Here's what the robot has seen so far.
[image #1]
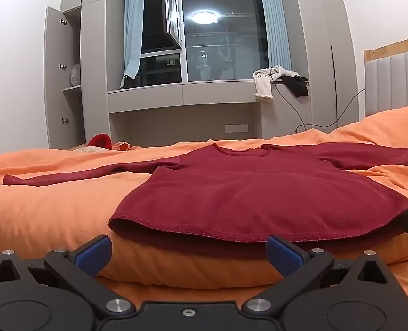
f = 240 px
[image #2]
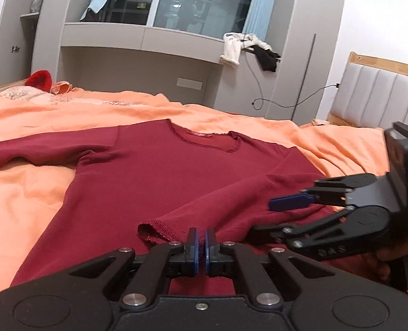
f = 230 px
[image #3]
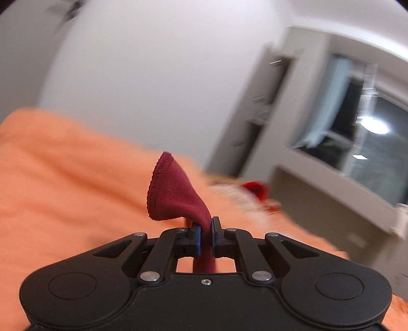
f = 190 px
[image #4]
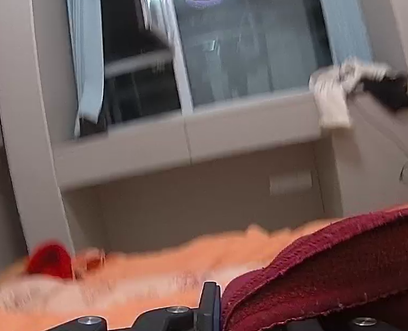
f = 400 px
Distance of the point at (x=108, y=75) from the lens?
8.4 ft or so.
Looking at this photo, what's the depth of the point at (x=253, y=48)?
Somewhere near 8.7 ft.
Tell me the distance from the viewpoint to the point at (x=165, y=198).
7.9 ft from the camera.
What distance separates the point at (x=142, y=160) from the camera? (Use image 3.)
Maybe 1.4 ft.
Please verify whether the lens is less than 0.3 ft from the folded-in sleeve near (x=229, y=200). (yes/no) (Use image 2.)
no
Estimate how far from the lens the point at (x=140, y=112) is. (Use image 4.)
The depth is 8.7 ft.
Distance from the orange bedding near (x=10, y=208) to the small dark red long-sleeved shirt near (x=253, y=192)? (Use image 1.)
Roughly 1.1 ft in a straight line.
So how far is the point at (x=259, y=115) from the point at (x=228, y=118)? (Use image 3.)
1.5 ft or so.
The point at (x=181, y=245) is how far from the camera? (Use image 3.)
Its depth is about 0.3 ft.
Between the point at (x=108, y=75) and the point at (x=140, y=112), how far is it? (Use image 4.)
They're about 1.1 ft apart.
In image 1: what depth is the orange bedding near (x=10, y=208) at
Approximately 0.8 ft.
